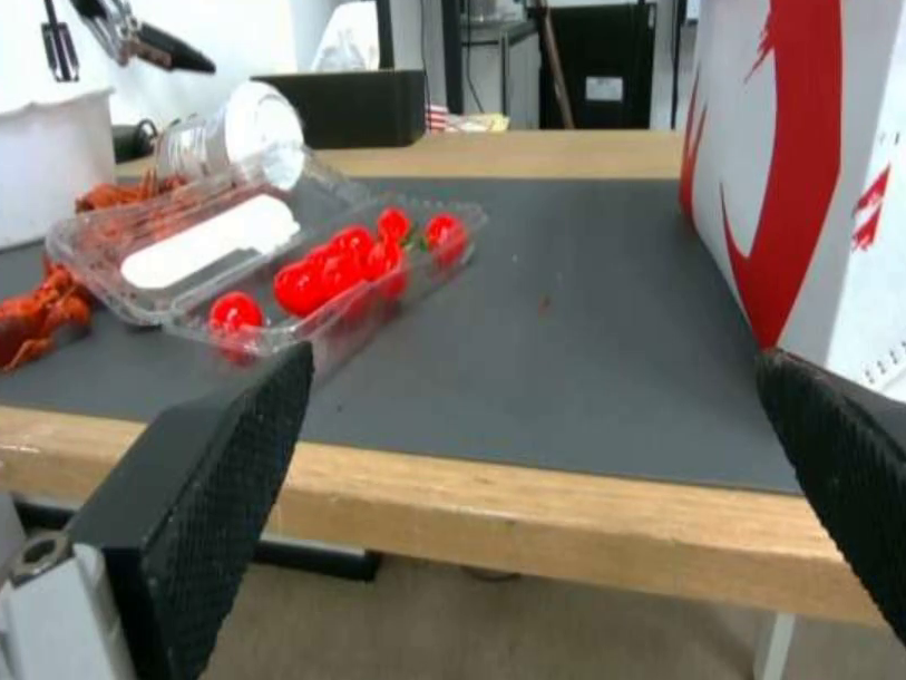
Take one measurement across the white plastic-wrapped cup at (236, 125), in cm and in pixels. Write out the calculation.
Physical span ≈ 14.5 cm
Opposite edges: (156, 152), (292, 107)
Apparent span = √((292 - 156)² + (152 - 107)²) = 143 px
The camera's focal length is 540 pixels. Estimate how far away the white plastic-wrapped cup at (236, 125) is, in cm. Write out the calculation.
Distance from the camera = focal length × physical span / apparent span = 540 × 14.5 / 143 = 54.8 cm
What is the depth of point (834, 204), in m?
0.195
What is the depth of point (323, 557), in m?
1.238
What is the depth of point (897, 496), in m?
0.080
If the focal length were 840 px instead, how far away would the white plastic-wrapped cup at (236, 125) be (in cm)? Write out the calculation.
Distance from the camera = focal length × physical span / apparent span = 840 × 14.5 / 143 = 85.2 cm
